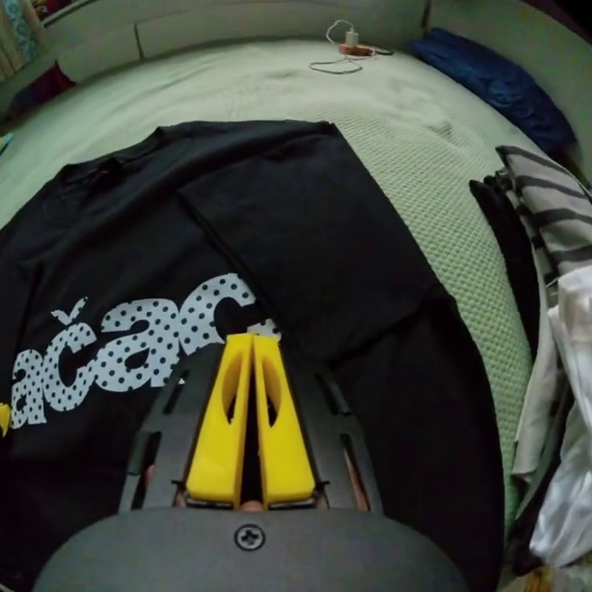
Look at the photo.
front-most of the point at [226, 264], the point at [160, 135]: the point at [226, 264]
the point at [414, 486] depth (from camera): 13.0 centimeters
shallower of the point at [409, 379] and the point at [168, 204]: the point at [409, 379]
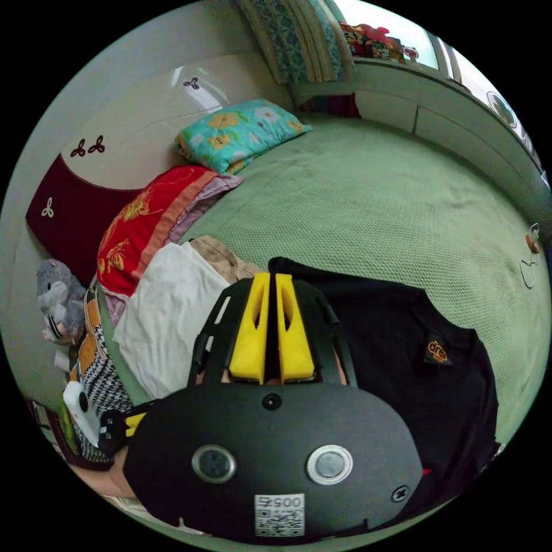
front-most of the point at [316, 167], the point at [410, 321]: the point at [410, 321]
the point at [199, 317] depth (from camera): 24.0 centimeters
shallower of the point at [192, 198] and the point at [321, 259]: the point at [321, 259]
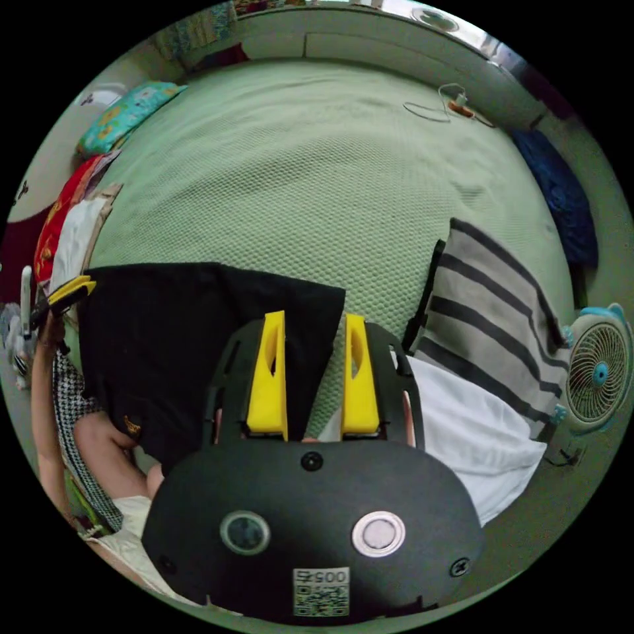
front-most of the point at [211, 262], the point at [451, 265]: the point at [451, 265]
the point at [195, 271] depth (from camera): 18.8 centimeters
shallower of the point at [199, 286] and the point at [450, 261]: the point at [450, 261]
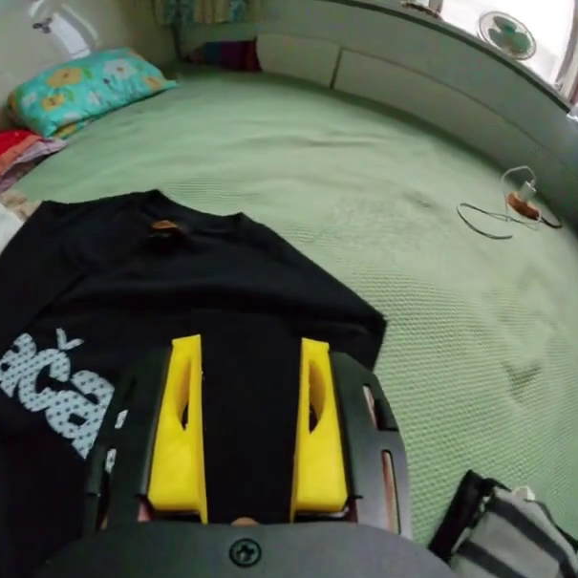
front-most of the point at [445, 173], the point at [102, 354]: the point at [102, 354]
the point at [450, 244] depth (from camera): 43.1 centimeters
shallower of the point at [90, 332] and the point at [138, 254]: the point at [90, 332]
